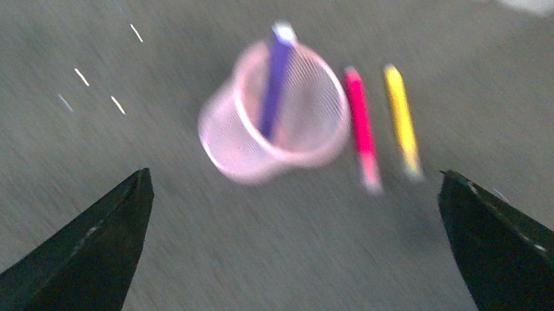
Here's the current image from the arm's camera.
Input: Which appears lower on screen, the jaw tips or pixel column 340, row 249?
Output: pixel column 340, row 249
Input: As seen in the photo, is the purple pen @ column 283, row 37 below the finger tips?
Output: no
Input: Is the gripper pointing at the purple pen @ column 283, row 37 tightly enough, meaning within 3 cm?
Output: yes
